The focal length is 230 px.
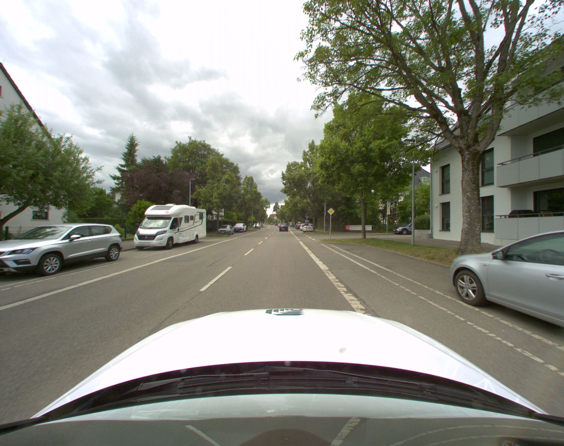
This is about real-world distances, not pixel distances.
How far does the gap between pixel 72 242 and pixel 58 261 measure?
2.66 feet

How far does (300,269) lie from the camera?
301 inches

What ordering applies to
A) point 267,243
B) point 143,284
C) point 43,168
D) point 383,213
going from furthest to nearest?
point 383,213 > point 267,243 > point 43,168 > point 143,284

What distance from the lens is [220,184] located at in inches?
1094

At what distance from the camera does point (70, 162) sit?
13646 mm

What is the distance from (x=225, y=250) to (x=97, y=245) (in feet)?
19.7

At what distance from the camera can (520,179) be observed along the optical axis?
1146 centimetres

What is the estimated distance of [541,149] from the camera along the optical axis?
38.8 feet

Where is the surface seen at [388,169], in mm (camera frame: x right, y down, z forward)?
(7932, -3926, 17072)

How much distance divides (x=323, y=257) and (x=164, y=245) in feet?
31.4

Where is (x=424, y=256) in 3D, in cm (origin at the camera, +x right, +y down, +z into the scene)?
(567, 130, 919)

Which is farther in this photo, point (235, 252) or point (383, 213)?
point (383, 213)

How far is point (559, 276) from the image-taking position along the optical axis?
9.42ft

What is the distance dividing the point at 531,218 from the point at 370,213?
80.9 ft

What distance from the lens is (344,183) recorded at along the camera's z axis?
858 inches

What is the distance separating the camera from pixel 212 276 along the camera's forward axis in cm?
671

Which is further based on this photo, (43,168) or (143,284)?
(43,168)

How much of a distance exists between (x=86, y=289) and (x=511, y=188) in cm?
1887

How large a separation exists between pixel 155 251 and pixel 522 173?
1962cm

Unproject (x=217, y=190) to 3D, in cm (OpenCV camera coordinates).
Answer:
(-762, -380, 2724)

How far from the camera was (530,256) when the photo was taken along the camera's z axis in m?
3.34

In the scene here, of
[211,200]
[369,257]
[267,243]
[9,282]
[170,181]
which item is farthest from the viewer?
[170,181]

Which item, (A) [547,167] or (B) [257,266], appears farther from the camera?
(A) [547,167]
